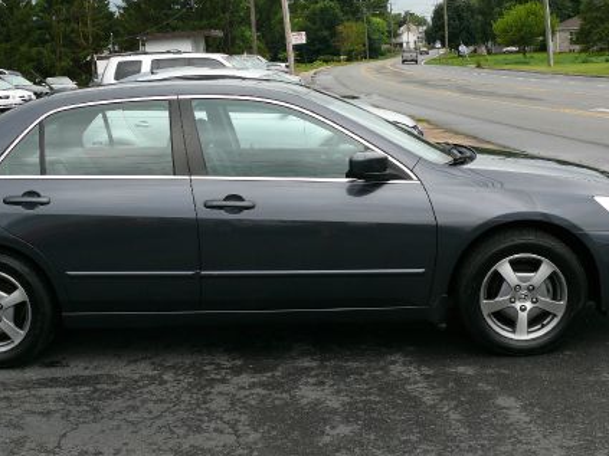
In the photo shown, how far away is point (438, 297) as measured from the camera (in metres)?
5.14

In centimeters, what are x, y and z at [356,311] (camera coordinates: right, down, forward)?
(27, 43, 516)

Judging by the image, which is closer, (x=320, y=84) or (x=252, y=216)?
(x=252, y=216)

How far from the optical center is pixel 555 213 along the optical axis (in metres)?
5.08

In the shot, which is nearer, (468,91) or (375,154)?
(375,154)

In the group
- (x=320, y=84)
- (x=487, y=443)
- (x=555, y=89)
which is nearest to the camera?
(x=487, y=443)

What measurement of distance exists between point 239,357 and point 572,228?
6.19ft

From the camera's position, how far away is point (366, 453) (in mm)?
4035

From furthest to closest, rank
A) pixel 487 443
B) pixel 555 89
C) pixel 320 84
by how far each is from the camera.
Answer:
1. pixel 320 84
2. pixel 555 89
3. pixel 487 443

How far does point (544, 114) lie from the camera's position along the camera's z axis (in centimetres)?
2484

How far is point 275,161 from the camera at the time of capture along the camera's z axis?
5.19 meters

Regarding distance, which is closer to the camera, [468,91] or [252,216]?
[252,216]

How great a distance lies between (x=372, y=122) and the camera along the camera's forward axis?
5504mm

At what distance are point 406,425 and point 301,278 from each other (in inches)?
41.5

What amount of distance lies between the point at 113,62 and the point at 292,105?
13.0m

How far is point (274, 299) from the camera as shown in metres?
5.11

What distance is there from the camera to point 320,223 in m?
5.02

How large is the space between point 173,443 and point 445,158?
7.39ft

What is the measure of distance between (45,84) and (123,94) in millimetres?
49780

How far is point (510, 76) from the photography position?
56.8 m

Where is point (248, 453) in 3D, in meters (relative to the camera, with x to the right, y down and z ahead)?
(-0.23, 0.93, 4.07)

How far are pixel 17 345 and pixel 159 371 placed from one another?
0.77 metres

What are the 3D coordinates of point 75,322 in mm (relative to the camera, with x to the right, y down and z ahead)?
(-1219, 506, 5214)
